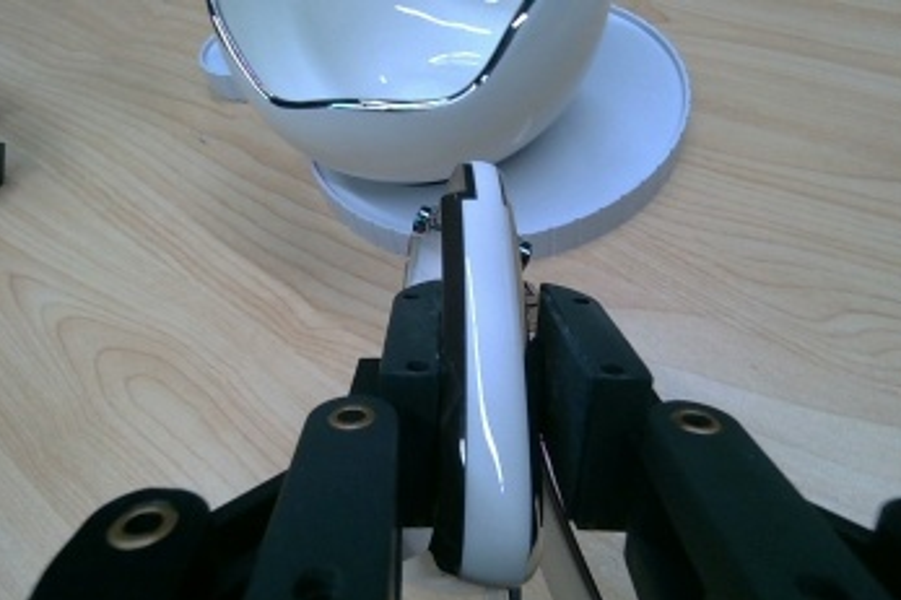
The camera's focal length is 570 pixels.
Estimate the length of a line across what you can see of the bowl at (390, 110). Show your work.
True size ≈ 10.8 cm
Edges: (242, 92), (572, 92)
Size in pixels = 572 - 242 = 330 px
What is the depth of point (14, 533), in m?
0.189
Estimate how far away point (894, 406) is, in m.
0.167
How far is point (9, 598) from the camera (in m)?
0.177
